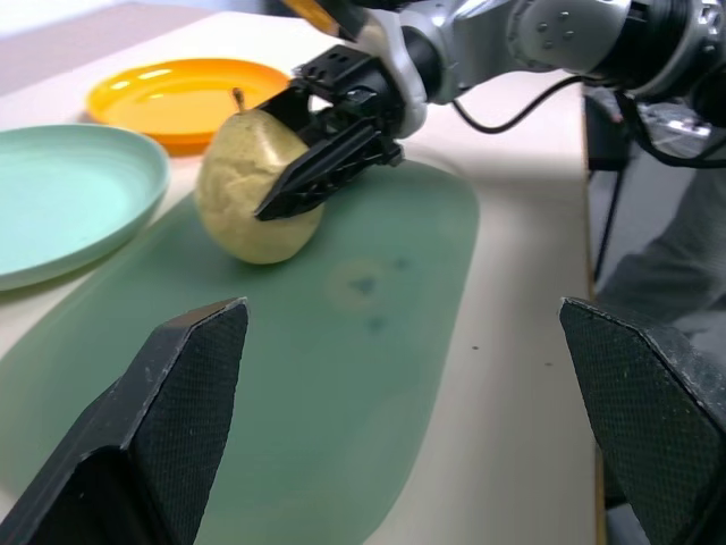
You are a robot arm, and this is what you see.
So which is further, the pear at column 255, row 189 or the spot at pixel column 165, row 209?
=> the spot at pixel column 165, row 209
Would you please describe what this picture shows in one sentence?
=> A robot arm with a black gripper holds a yellowish fruit over a green mat on a pale table, with a light green plate and an orange plate nearby and another gripper's dark jaws in the foreground.
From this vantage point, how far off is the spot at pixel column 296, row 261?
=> 27.2 cm
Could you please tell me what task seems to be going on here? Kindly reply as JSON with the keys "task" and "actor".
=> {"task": "gripping or moving a round, yellowish fruit", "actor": "robot arm"}
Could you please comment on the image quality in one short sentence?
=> The scene is brightly lit, but the picture is rather soft, with a blurry background.
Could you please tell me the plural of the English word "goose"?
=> It is "geese".
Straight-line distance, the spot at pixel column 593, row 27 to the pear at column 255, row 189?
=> 21.0 cm
